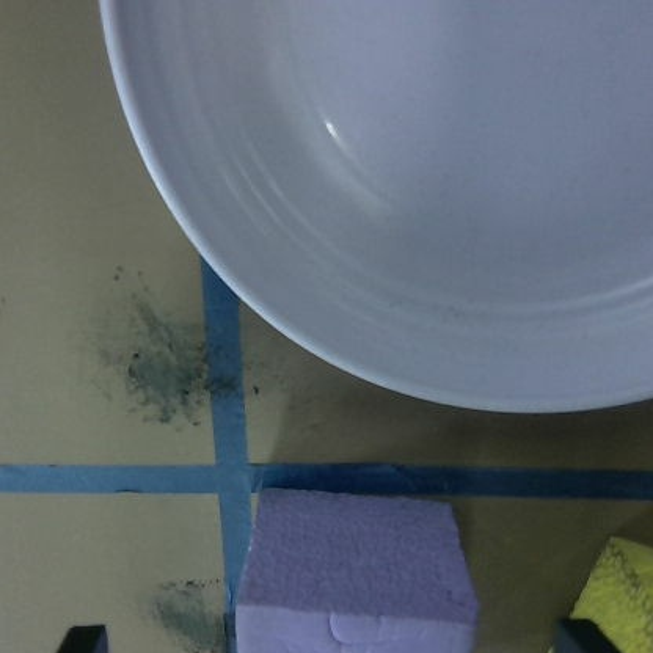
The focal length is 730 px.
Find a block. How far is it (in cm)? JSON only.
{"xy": [355, 608], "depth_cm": 17.1}
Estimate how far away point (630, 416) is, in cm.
20.8
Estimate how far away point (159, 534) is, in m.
0.24
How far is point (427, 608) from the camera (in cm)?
17.2
